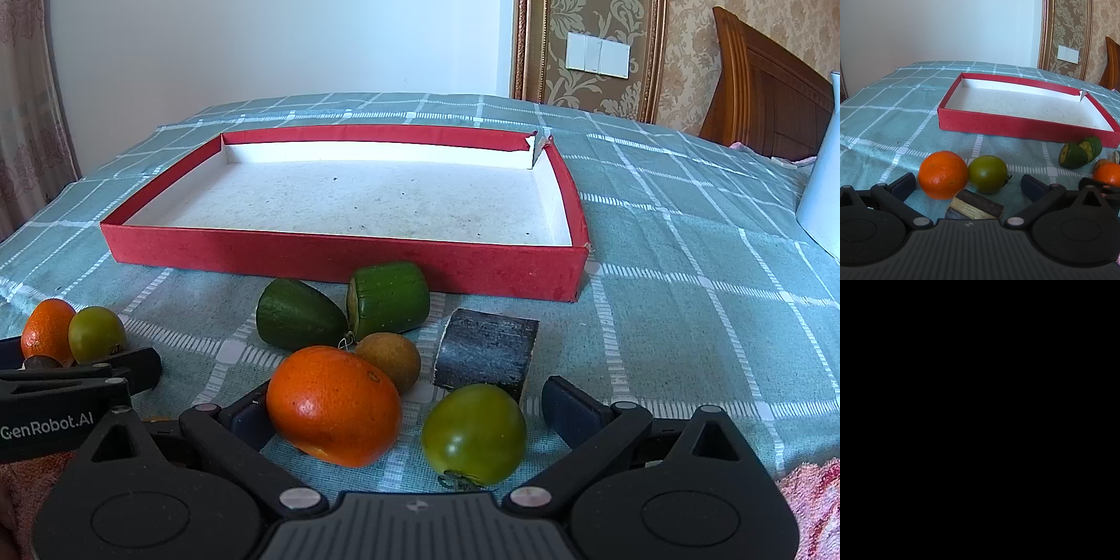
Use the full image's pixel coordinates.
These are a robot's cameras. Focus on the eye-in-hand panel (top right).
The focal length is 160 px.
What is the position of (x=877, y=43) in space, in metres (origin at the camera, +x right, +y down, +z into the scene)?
(-0.571, -0.549, 0.647)

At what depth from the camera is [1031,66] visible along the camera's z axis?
85.8 cm

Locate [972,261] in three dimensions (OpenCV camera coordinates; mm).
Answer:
(-2, 39, 41)

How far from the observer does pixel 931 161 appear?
0.418 ft

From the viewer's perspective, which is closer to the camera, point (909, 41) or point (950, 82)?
point (950, 82)

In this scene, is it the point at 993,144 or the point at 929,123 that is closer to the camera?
the point at 993,144

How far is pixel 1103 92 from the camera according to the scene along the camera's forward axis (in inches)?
20.65

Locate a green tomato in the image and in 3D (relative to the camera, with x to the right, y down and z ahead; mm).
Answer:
[987,173], at (7, 28, 131)

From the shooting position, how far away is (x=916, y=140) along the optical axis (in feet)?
0.659

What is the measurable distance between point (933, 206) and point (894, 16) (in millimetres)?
950

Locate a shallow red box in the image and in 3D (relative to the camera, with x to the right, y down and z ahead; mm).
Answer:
[1016,126], at (47, -17, 201)

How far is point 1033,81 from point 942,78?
0.817ft

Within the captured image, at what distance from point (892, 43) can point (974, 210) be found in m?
0.949

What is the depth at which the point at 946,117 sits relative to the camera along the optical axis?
0.667ft

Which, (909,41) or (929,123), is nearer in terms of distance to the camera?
(929,123)

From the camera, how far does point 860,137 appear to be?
0.193 metres

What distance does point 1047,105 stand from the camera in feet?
1.024

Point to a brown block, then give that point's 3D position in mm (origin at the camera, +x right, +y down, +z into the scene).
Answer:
[977,206], at (-1, 45, 102)

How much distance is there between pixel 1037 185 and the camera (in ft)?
0.364

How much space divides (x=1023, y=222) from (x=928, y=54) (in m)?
0.916
